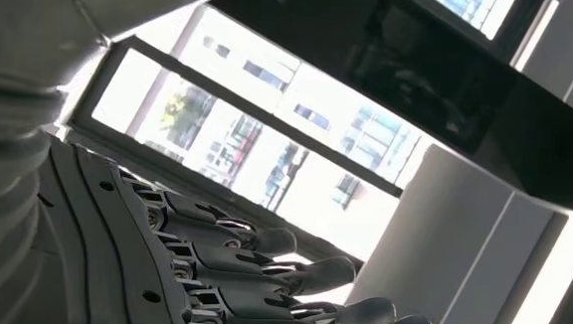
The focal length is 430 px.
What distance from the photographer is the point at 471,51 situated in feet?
1.836

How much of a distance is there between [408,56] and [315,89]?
181.7 centimetres

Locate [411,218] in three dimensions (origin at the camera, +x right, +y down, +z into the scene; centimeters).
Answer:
(65.8, 29.4, 218.6)

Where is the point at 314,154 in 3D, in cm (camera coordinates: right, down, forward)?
(16.3, -4.1, 236.6)

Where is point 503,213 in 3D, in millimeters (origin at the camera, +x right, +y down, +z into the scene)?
(1146, 269, 2133)

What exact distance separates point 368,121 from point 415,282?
2.969ft

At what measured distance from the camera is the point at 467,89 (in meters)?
0.564

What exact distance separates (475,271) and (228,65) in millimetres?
1714

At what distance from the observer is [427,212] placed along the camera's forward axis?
7.150 feet

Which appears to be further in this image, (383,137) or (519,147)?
(383,137)

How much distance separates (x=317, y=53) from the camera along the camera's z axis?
1.845 ft

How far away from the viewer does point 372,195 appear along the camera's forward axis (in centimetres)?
236.1

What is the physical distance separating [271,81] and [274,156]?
0.405 metres

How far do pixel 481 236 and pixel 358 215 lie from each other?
669 millimetres

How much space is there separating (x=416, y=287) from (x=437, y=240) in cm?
27.5

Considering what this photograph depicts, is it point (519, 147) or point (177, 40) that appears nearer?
point (519, 147)

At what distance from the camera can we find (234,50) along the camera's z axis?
2.362 metres

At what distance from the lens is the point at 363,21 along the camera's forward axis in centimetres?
55.6

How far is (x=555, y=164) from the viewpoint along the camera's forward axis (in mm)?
570

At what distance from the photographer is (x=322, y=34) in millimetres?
566
